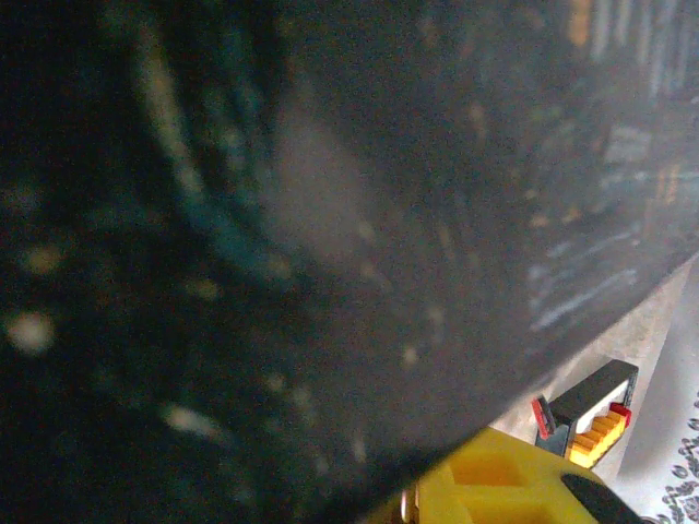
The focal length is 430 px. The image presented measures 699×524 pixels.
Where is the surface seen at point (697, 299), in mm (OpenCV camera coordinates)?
(471, 50, 566)

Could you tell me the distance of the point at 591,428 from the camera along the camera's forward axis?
0.301 meters

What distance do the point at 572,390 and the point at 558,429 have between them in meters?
0.045

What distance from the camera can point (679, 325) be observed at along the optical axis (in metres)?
0.566

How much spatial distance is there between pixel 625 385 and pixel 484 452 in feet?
1.141

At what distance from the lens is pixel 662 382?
0.553m

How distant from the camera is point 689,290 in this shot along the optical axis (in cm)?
57.5

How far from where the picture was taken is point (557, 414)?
0.895 feet

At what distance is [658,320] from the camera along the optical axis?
0.454 meters

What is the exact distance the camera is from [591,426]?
301 mm

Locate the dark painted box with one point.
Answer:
(273,218)

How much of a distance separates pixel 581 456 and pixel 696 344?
1.310ft

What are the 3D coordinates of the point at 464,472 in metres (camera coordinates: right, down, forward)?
(0.018, 0.031, 0.063)

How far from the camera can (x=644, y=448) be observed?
535 millimetres
